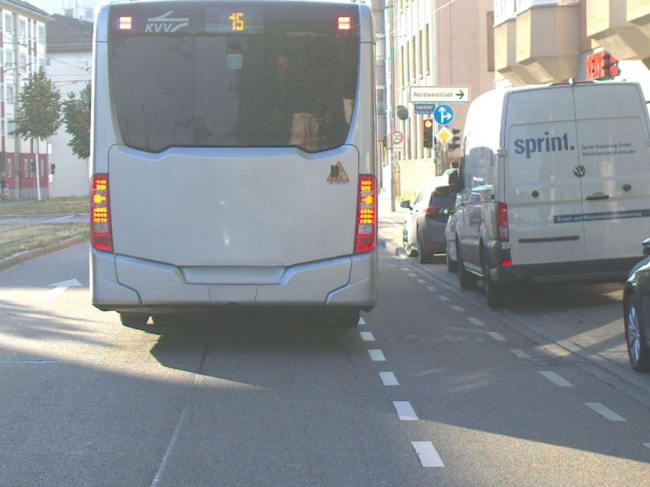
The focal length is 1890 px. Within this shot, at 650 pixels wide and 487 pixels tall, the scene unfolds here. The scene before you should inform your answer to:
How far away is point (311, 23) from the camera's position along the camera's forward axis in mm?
16077

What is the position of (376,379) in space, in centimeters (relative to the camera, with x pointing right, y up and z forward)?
(40, -106, 1485)

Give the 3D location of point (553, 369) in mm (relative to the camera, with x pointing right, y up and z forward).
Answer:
(1874, -1031, 15657)

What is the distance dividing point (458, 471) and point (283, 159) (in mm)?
6373

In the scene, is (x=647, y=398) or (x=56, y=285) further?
(x=56, y=285)

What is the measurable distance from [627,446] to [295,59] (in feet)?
19.7

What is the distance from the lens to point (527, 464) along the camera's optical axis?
10.4m

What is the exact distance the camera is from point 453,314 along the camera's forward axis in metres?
21.7

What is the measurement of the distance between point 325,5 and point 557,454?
6.39 m

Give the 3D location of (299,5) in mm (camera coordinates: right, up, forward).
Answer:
(-215, 2026, 16170)

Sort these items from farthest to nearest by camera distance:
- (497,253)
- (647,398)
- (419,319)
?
(497,253) > (419,319) > (647,398)

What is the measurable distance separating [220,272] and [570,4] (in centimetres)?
2766

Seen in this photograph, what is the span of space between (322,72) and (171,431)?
531 centimetres

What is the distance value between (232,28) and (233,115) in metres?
0.74

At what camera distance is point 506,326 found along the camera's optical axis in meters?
20.1

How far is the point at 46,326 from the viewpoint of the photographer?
19.5 meters

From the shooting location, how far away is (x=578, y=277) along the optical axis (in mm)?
21090

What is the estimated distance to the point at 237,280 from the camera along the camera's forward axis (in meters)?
16.1

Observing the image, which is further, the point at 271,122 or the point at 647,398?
the point at 271,122

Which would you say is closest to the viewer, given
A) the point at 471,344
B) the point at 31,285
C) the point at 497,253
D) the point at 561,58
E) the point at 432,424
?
the point at 432,424

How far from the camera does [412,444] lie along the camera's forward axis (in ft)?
36.6

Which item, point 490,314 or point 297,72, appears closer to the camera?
point 297,72

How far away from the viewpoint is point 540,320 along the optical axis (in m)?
20.6
